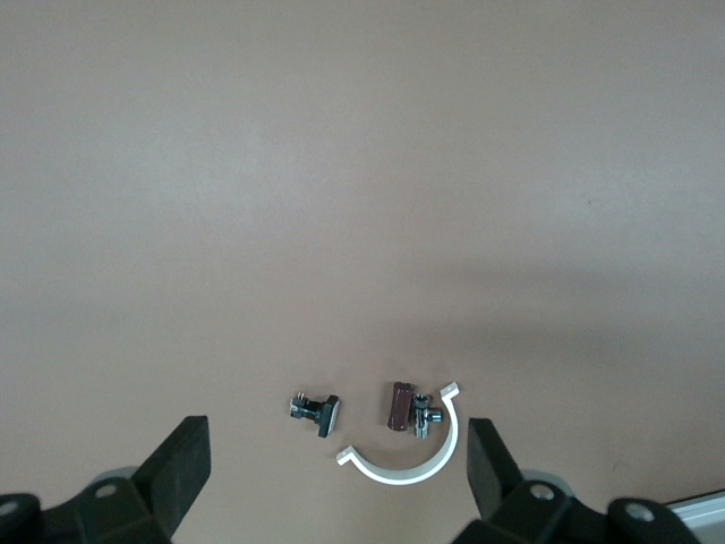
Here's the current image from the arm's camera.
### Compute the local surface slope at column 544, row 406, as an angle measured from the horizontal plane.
0°.

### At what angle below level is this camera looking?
83°.

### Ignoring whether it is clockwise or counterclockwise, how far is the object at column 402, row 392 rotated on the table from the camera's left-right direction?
81°.

